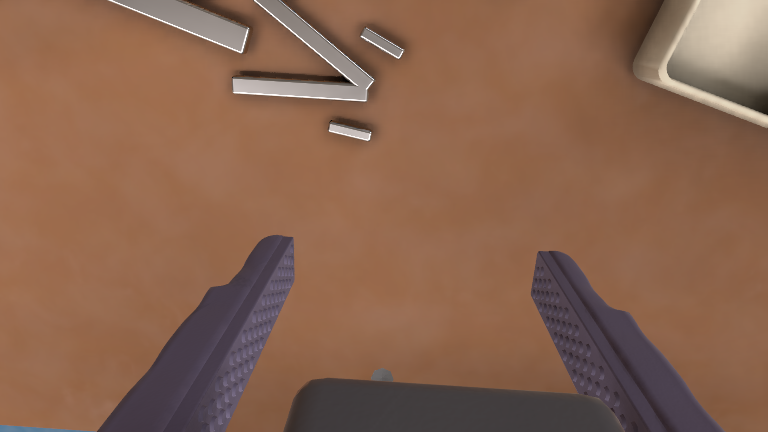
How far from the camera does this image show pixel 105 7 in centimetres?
31.6

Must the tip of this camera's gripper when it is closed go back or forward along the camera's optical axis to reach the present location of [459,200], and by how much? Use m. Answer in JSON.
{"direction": "forward", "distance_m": 0.183}

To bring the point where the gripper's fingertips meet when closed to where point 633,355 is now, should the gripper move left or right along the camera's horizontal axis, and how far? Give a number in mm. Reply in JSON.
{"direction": "right", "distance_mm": 45}

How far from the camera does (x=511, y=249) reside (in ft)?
1.187

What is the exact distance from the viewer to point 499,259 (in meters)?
0.365

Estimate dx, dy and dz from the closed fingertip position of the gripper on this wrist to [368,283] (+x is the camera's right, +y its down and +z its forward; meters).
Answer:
(-0.022, 0.035, 0.209)

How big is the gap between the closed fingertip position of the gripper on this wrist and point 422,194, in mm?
186

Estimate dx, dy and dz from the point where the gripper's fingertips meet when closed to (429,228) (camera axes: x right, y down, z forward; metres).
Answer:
(0.023, -0.008, 0.191)

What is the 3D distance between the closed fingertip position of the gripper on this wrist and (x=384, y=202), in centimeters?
18.8

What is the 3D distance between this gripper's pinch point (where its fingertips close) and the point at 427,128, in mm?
184

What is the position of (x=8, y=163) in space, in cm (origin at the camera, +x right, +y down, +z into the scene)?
(-27.1, -3.8, 35.5)

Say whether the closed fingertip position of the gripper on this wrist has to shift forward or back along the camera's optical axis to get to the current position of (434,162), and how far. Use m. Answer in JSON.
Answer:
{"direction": "forward", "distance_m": 0.174}

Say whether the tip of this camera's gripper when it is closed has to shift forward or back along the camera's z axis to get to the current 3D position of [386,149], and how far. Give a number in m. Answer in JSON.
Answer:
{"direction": "forward", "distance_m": 0.172}

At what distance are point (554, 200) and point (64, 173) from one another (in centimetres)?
35.2

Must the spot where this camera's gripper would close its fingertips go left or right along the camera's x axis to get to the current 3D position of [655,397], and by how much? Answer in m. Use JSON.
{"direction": "right", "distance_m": 0.043}

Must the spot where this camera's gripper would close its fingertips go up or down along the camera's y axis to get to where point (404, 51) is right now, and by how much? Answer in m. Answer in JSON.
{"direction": "up", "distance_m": 0.121}

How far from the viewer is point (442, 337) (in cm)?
39.0

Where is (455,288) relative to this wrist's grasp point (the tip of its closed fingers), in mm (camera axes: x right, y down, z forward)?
(44, 38, 207)

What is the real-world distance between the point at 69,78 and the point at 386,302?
27.2 centimetres

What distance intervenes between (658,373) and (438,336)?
0.965ft
